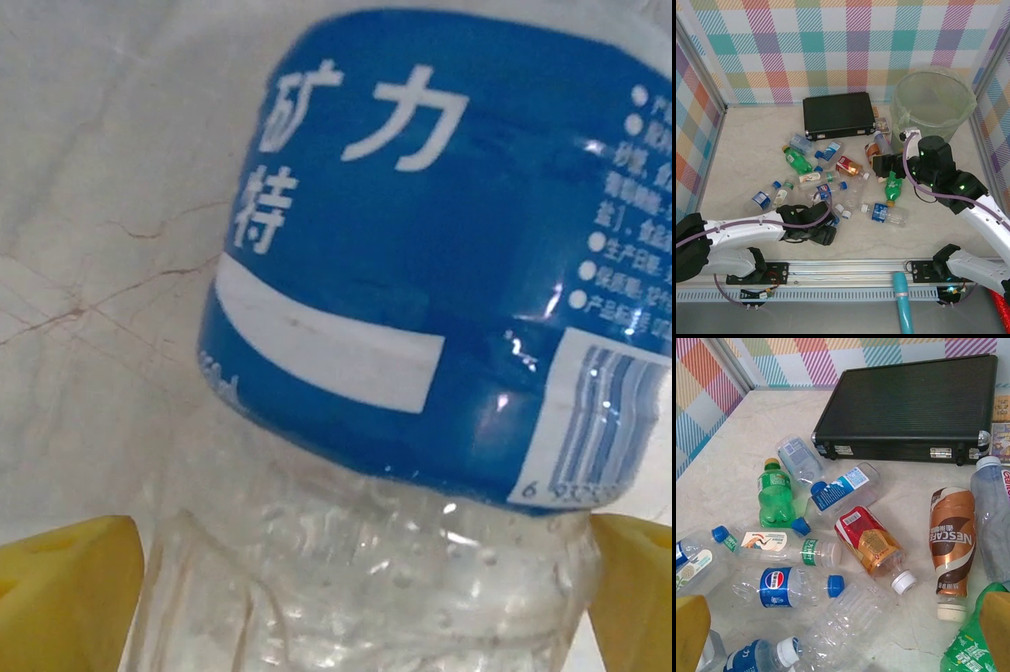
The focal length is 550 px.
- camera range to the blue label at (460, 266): 2 inches
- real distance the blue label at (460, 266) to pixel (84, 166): 3 inches
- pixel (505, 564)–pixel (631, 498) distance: 2 inches
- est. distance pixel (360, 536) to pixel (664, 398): 3 inches
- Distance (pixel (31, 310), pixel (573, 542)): 4 inches
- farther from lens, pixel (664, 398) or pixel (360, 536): pixel (664, 398)
